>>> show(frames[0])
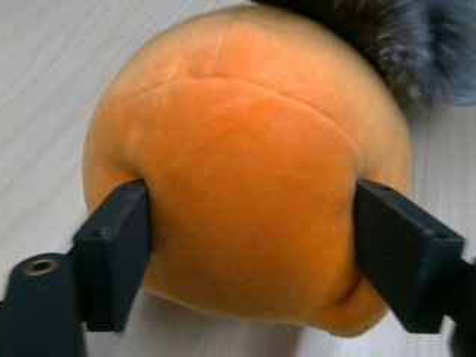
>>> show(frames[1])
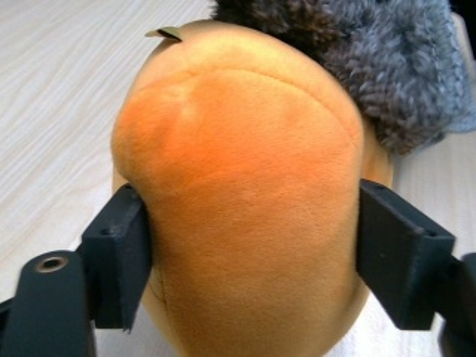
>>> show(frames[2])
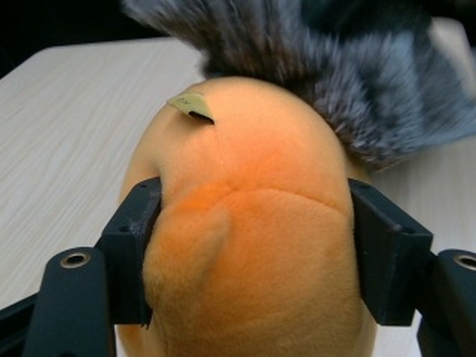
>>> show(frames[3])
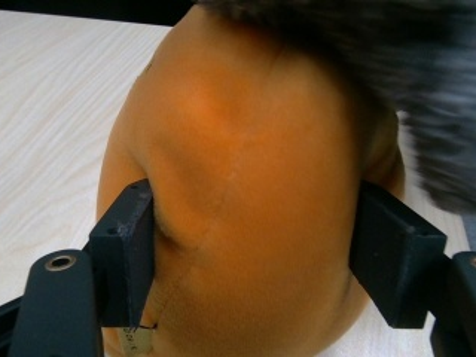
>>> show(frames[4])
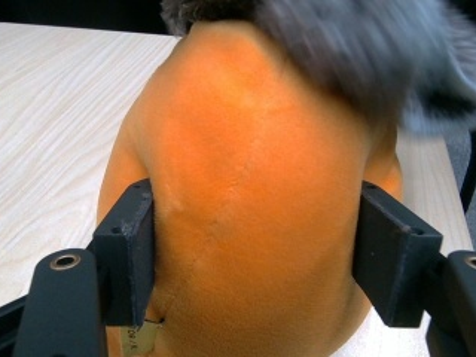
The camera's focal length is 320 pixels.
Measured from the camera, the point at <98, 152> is 247 mm away.
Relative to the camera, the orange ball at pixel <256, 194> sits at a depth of 72 mm.
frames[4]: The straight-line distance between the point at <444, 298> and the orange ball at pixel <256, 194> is 42 mm.
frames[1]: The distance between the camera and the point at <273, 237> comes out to 77 mm.
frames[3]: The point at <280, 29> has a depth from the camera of 79 mm.
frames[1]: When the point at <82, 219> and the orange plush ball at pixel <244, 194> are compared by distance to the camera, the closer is the orange plush ball at pixel <244, 194>.
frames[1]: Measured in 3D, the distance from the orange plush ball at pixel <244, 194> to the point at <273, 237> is 12 mm.
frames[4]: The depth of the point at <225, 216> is 73 mm.
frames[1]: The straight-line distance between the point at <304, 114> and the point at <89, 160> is 180 mm.
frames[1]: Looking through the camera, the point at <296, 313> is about 82 mm away.
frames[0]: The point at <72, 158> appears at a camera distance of 200 mm.
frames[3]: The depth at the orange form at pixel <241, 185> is 76 mm.
